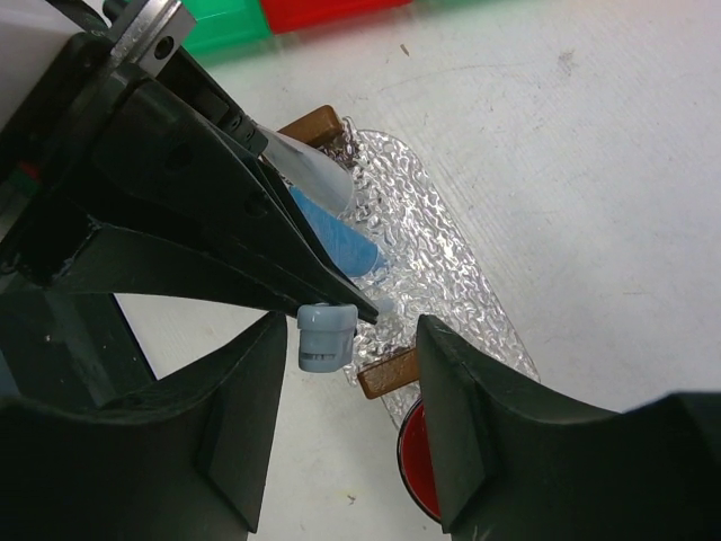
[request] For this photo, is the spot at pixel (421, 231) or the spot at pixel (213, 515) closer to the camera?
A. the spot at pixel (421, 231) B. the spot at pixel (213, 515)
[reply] B.
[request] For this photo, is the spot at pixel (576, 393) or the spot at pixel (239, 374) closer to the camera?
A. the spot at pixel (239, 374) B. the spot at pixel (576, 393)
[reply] A.
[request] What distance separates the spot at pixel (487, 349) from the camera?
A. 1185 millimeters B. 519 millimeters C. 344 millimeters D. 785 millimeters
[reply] C.
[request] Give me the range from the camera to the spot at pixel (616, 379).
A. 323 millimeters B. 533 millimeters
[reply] A.
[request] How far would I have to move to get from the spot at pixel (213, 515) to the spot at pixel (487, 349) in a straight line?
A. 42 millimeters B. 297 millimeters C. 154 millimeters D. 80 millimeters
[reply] B.
